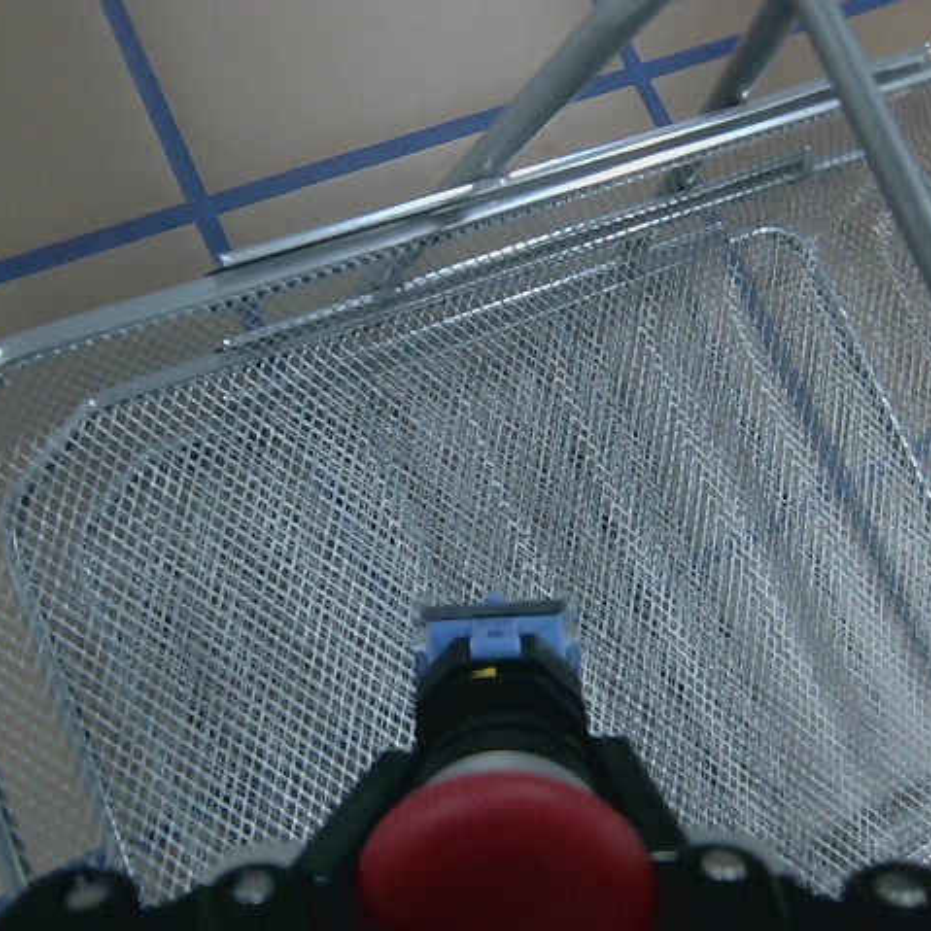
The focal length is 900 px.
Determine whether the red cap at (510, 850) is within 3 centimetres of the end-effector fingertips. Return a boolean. false
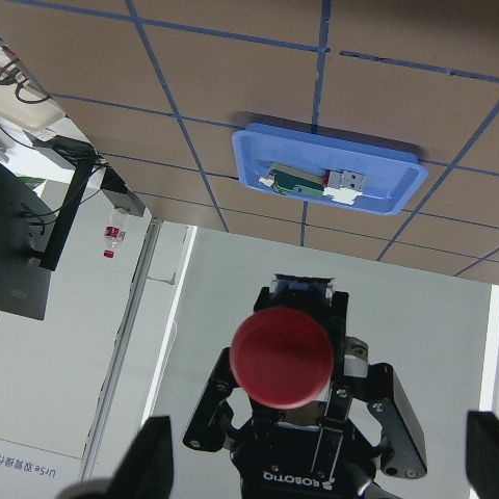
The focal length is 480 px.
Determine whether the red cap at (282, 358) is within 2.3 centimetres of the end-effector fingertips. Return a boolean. false
